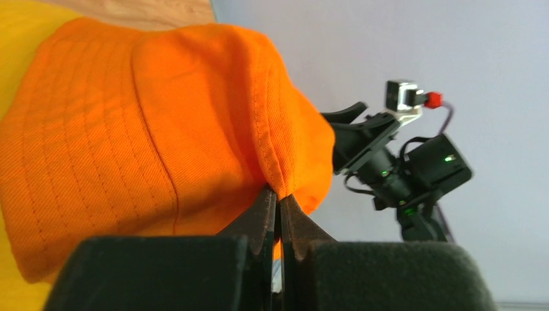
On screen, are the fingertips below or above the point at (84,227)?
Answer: above
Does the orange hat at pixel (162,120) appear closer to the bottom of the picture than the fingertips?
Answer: no
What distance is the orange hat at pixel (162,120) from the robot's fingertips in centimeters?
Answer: roughly 7.0 cm
